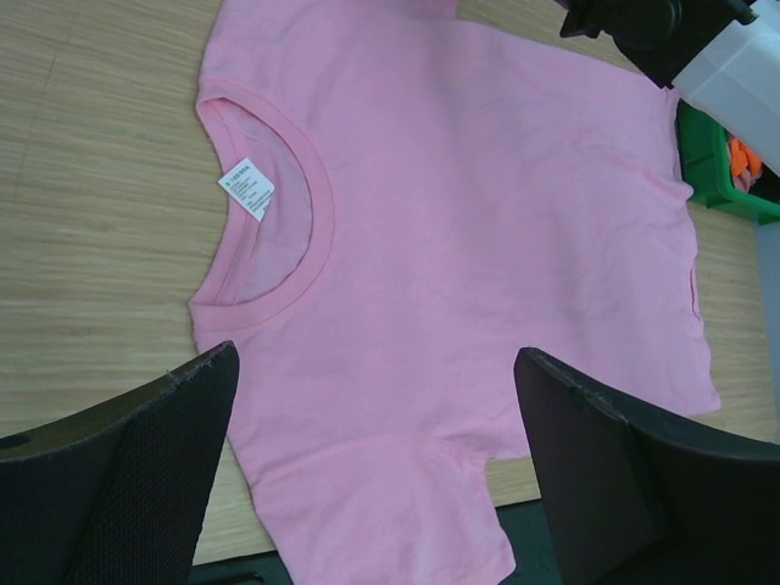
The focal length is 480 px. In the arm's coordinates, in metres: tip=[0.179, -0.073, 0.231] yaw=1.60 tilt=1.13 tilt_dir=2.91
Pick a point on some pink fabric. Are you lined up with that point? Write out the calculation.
Pink fabric: pixel (478, 204)
Going straight down, the gripper lands at: (234, 371)
Offset right in the picture ≈ 0.224 m
Offset up in the picture ≈ 0.167 m
Picture right, in the arm's axes = (cos(yaw), sin(yaw)) = (cos(1.60), sin(1.60)) = (-0.029, 1.000)
Picture up, in the arm's axes = (-sin(yaw), cos(yaw)) = (-1.000, -0.029)
Move = offset right × picture right + offset up × picture up = 0.224 × (-0.029, 1.000) + 0.167 × (-1.000, -0.029) = (-0.173, 0.219) m
Goal = tip + move = (0.179, -0.073) + (-0.173, 0.219) = (0.006, 0.146) m
Distance to move = √((-0.173)² + 0.219²) = 0.279 m
Lined up (within 0.02 m)? 0.279 ≥ 0.02, so no
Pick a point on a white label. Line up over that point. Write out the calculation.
White label: pixel (245, 183)
Going straight down, the gripper lands at: (234, 371)
Offset right in the picture ≈ -0.001 m
Offset up in the picture ≈ 0.141 m
Picture right, in the arm's axes = (cos(yaw), sin(yaw)) = (cos(1.60), sin(1.60)) = (-0.029, 1.000)
Picture up, in the arm's axes = (-sin(yaw), cos(yaw)) = (-1.000, -0.029)
Move = offset right × picture right + offset up × picture up = -0.001 × (-0.029, 1.000) + 0.141 × (-1.000, -0.029) = (-0.141, -0.005) m
Goal = tip + move = (0.179, -0.073) + (-0.141, -0.005) = (0.038, -0.078) m
Distance to move = √((-0.141)² + (-0.005)²) = 0.141 m
Lined up to begin with (within 0.02 m)? 0.141 ≥ 0.02, so no
